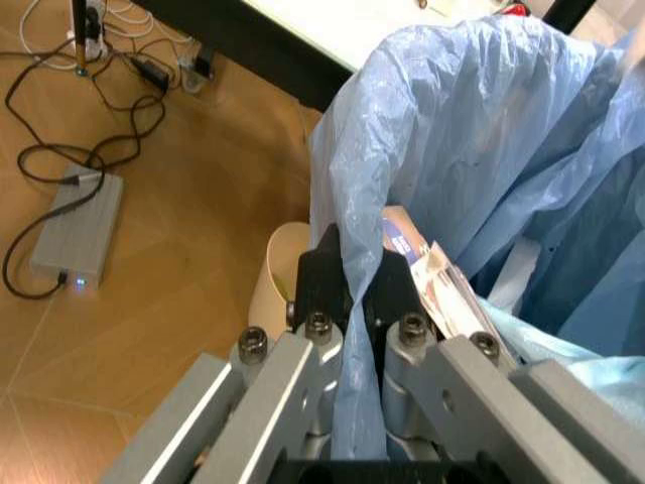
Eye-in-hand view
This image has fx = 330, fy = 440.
Input: In terms of distance to the camera, which is greater: pixel x=81, y=54 or pixel x=34, y=403?
Output: pixel x=81, y=54
Input: Tell me if pixel x=56, y=130 is nearer to the camera than 60 inches.
Output: Yep.
Input: What distance is pixel x=96, y=217 from the camera at? Report lengths in inches.
Output: 33.0
Input: If I drew a straight line from pixel x=81, y=54 to pixel x=96, y=217, how long would it be? Report lengths in inches.
Output: 18.7
Input: In this picture, how far from the camera is pixel x=259, y=167? Report lengths in inches.
Output: 49.5
Input: How far does the camera sit from pixel x=76, y=49? Report lengths in inches.
Output: 39.7
